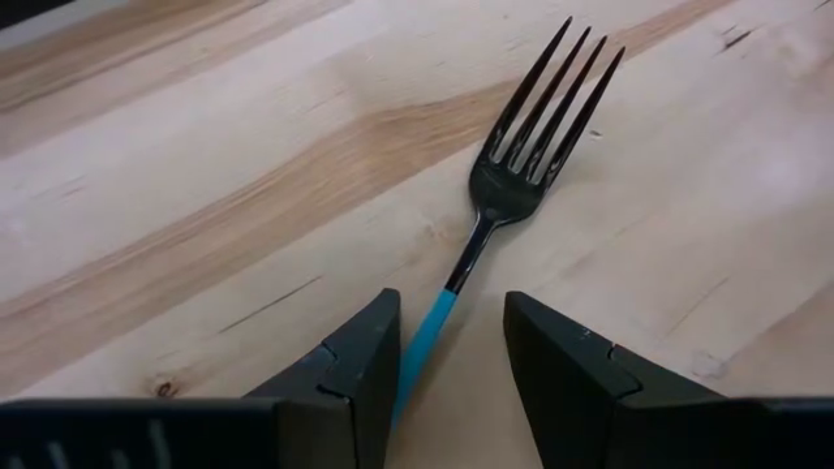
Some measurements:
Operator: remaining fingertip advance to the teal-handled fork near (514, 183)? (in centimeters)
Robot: around 0.6 cm
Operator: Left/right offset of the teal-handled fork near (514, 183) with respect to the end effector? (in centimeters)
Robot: right 1.3 cm
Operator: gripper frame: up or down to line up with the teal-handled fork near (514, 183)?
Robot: up
